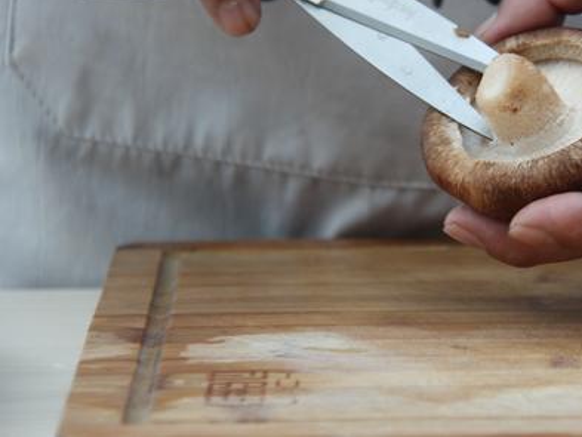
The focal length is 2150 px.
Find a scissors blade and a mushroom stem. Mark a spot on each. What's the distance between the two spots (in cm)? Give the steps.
Scissors blade: pixel (345, 28), depth ~ 60.9 cm
Mushroom stem: pixel (517, 98), depth ~ 59.1 cm
Difference in the image plane ~ 5.2 cm
Depth difference = 60.9 - 59.1 = 1.8 cm
Total distance = sqrt(difference in the image plane**2 + depth difference**2) = sqrt(5.2**2 + 1.8**2) = 5.5 cm
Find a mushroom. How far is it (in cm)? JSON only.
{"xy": [538, 120], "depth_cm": 60.1}
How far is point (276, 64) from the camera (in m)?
0.678
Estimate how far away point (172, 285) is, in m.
0.650
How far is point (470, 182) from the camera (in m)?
0.582
